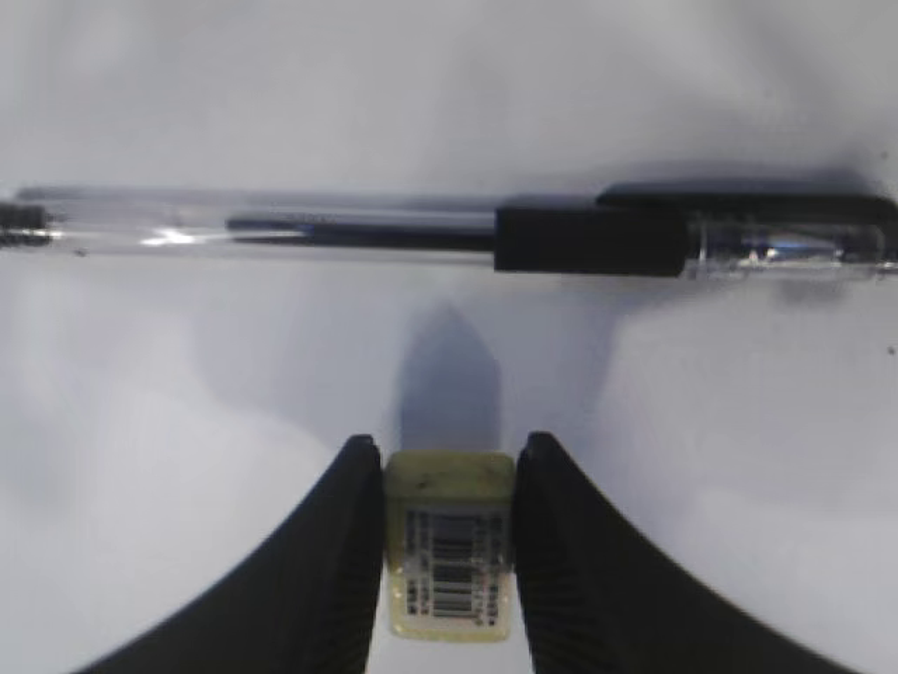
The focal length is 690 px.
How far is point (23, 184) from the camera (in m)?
0.116
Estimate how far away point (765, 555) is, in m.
0.136
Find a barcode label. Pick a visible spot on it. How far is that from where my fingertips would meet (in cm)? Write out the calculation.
Where the fingertips would meet: at (445, 454), depth ~ 12.1 cm
Barcode label: at (449, 563), depth ~ 11.4 cm
Ahead = object depth - fingertip depth = 11.4 - 12.1 = -0.7 cm
Right of the fingertips ~ 0.1 cm
Down from the fingertips ~ 1.6 cm
Distance = sqrt(ahead**2 + right**2 + down**2) = sqrt((-0.7)**2 + 0.1**2 + 1.6**2) = 1.7 cm
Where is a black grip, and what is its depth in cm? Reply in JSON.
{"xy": [591, 242], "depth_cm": 10.8}
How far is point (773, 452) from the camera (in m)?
0.128
